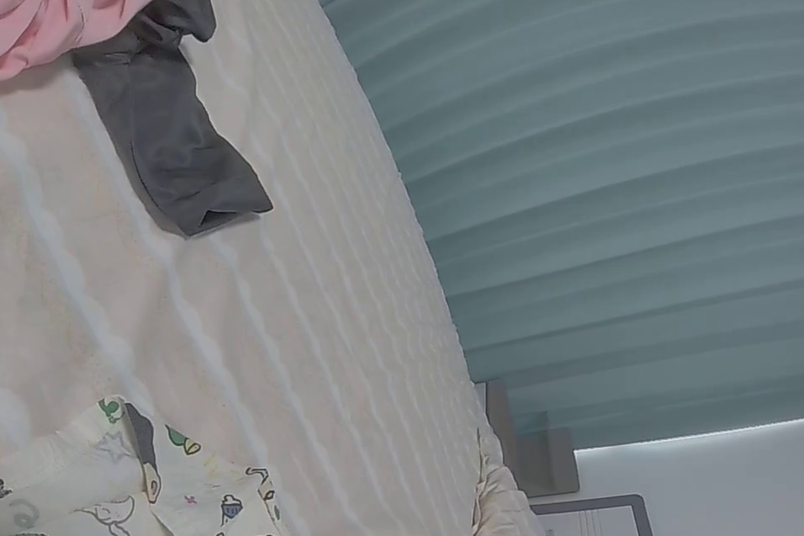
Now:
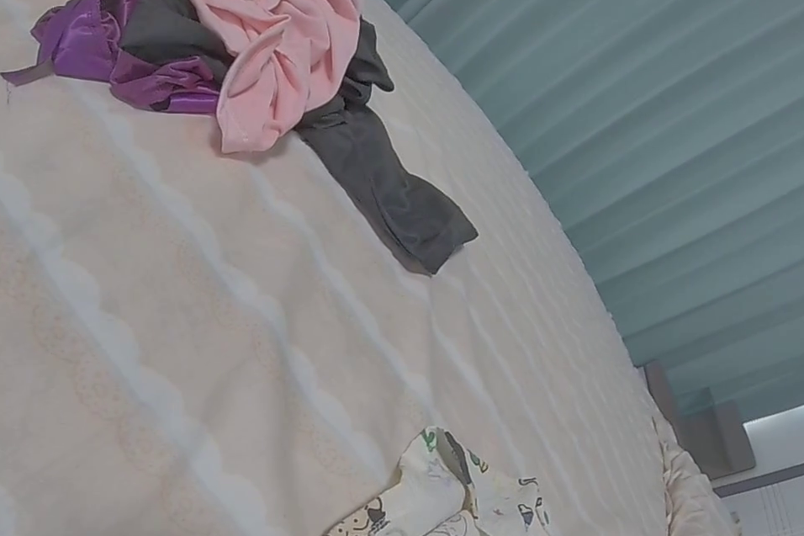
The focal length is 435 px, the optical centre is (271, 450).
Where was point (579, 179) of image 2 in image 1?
[461, 192]
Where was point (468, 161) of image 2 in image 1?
[319, 141]
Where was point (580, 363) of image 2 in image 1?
[392, 363]
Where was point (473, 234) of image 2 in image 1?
[264, 205]
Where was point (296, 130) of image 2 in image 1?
[70, 67]
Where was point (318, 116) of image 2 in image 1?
[98, 54]
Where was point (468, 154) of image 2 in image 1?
[322, 135]
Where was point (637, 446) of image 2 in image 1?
[449, 454]
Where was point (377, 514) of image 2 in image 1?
out of view
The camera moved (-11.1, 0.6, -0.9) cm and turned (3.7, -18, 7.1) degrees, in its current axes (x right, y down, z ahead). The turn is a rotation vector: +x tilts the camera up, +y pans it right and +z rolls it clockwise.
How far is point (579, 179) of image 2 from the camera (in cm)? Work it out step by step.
Same point in image 1: (461, 192)
Lens distortion: too large to triangulate
Estimated depth ≈ 99.2 cm
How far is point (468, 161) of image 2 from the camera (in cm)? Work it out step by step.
Same point in image 1: (319, 141)
Lens distortion: too large to triangulate
Estimated depth ≈ 55.4 cm
